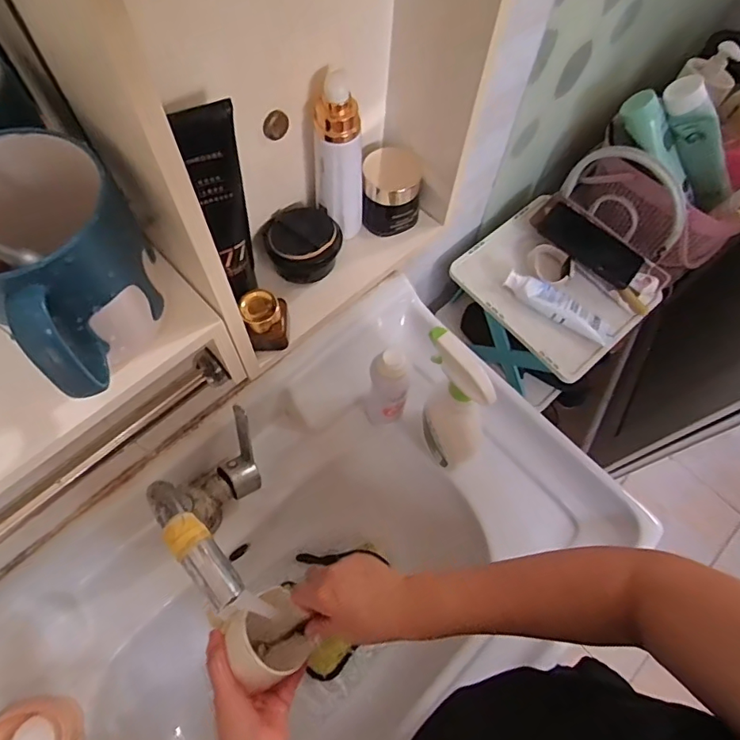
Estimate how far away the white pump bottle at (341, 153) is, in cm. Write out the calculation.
Edge pixels: (339, 68), (344, 239)
Actual span ~ 13.4 cm
Span in pixels = sqrt((344 - 339)**2 + (239 - 68)**2) = 171 px
Focal length ~ 500 px
Depth = focal length * actual span / span in pixels = 500 * 13.4 / 171 = 39.2 cm
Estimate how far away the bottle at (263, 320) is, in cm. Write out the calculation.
Edge pixels: (262, 289), (262, 351)
Actual span ~ 4.9 cm
Span in pixels = 351 - 289 = 62 px
Depth = focal length * actual span / span in pixels = 500 * 4.9 / 62 = 39.5 cm
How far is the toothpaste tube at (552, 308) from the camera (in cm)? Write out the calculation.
Edge pixels: (506, 277), (613, 337)
Actual span ~ 18.6 cm
Span in pixels = sqrt((613 - 506)**2 + (337 - 277)**2) = 123 px
Depth = focal length * actual span / span in pixels = 500 * 18.6 / 123 = 75.6 cm
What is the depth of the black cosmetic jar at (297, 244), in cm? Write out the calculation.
Edge pixels: (262, 240), (343, 240)
Actual span ~ 6.7 cm
Span in pixels = 343 - 262 = 81 px
Depth = focal length * actual span / span in pixels = 500 * 6.7 / 81 = 41.4 cm
